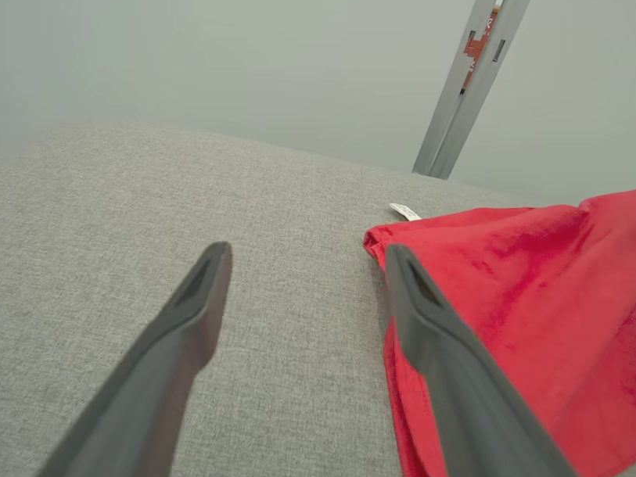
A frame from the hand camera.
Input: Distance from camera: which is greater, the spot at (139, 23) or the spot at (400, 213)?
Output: the spot at (139, 23)
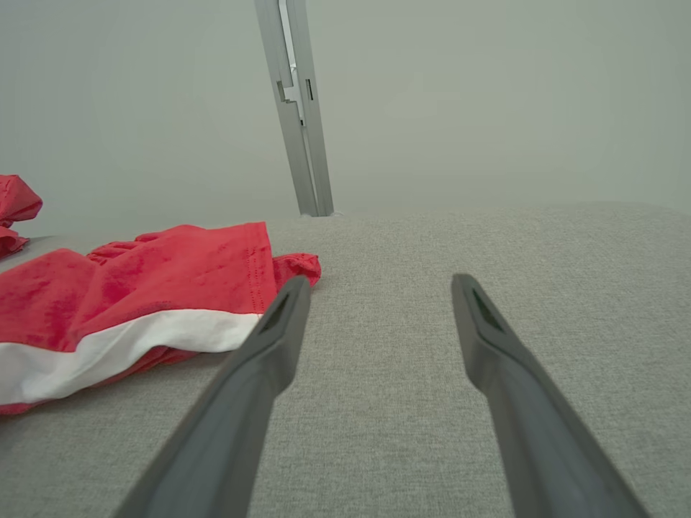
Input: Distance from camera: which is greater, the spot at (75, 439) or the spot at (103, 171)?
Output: the spot at (103, 171)
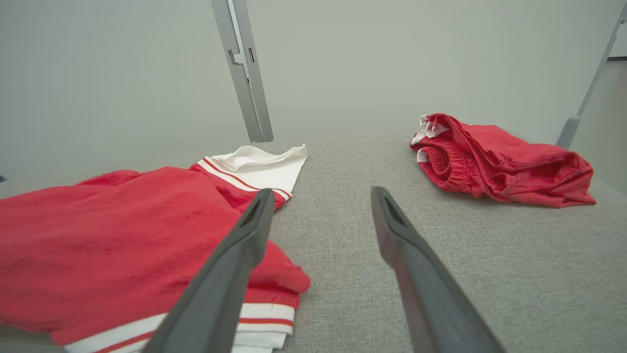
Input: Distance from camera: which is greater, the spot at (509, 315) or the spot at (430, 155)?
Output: the spot at (430, 155)
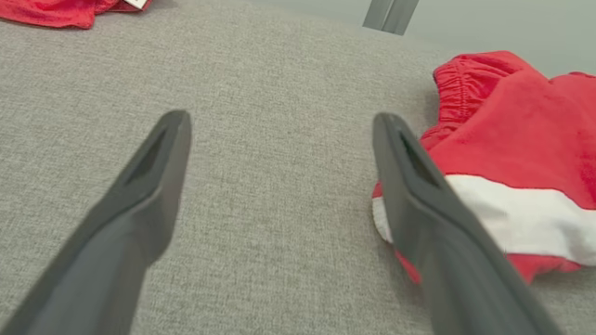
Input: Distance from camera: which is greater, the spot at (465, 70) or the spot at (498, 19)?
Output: the spot at (498, 19)
